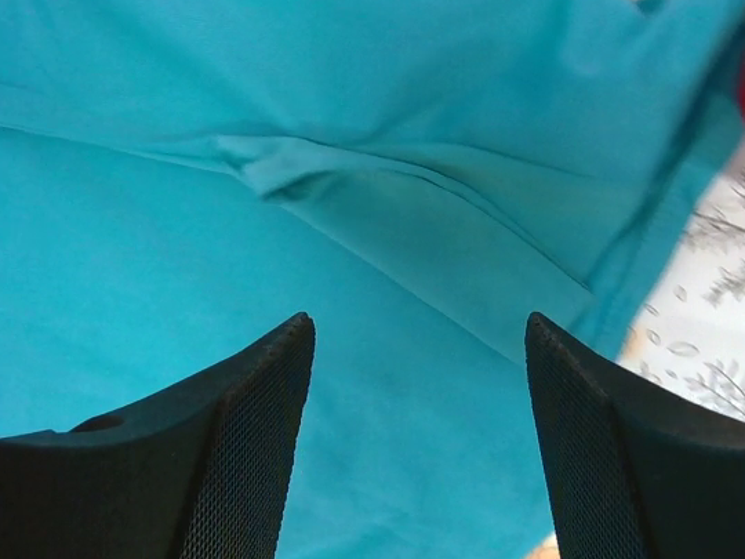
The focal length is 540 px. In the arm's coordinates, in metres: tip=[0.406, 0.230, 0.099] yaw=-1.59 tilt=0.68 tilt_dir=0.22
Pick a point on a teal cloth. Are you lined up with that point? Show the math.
Teal cloth: at (475, 140)
Going straight down, the gripper lands at: (455, 263)
Offset right in the picture ≈ 0.007 m
Offset up in the picture ≈ 0.050 m
Picture right, in the arm's axes = (cos(yaw), sin(yaw)) = (cos(-1.59), sin(-1.59)) = (-0.019, -1.000)
Picture up, in the arm's axes = (-sin(yaw), cos(yaw)) = (1.000, -0.019)
Move = offset right · picture right + offset up · picture up = 0.007 · (-0.019, -1.000) + 0.050 · (1.000, -0.019) = (0.050, -0.008) m
Goal = tip + move = (0.406, 0.230) + (0.050, -0.008) = (0.456, 0.222) m
Distance to move = √(0.050² + (-0.008)²) = 0.051 m
Lined up (within 0.02 m)? 0.051 ≥ 0.02, so no
